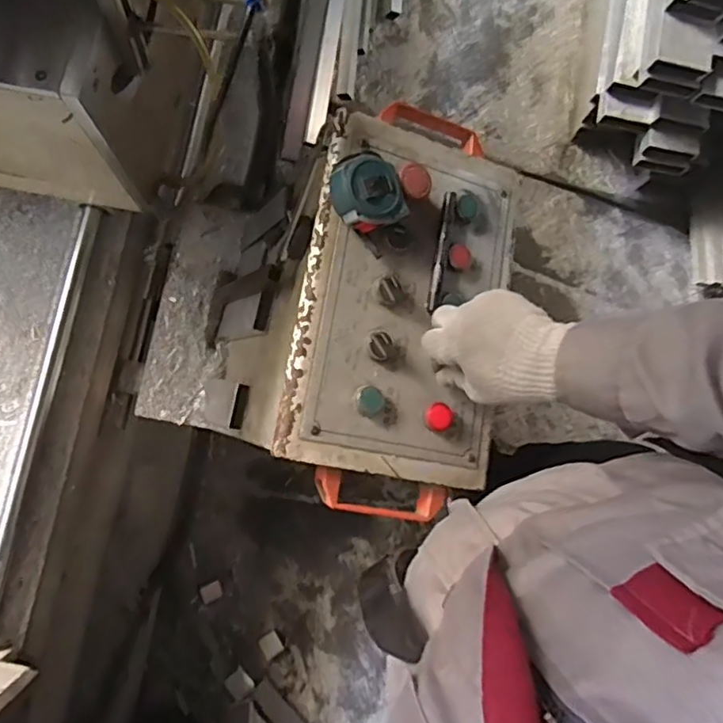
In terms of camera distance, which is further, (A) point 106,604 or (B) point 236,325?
(A) point 106,604

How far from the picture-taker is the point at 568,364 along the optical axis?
0.502 m

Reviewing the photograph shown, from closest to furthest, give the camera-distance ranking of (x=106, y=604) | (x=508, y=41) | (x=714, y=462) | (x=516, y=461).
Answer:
(x=714, y=462)
(x=106, y=604)
(x=516, y=461)
(x=508, y=41)

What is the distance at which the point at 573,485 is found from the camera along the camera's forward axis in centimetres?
49.3

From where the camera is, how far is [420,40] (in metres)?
1.489

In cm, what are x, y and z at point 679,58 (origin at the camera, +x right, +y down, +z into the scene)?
(57.6, -55.7, 112.4)

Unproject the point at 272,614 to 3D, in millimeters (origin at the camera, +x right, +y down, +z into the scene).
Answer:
(-180, 487, 1284)

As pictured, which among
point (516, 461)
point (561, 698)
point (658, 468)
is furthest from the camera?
point (516, 461)

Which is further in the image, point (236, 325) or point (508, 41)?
point (508, 41)

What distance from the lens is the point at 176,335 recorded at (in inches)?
36.70

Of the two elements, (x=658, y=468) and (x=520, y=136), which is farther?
(x=520, y=136)

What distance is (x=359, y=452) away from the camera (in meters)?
0.605

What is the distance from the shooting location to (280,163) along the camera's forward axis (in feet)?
4.289

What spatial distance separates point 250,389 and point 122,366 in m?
0.264

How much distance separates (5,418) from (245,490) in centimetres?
50.9

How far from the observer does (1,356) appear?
0.921m

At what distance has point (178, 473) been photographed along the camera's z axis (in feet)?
3.849

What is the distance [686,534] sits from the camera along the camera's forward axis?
27.7cm

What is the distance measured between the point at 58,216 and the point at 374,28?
3.053 feet

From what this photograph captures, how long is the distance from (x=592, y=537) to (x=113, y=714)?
40.19 inches

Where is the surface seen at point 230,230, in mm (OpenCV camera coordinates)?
(-210, -212, 962)

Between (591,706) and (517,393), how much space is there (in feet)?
1.008

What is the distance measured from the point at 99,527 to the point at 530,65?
1383mm
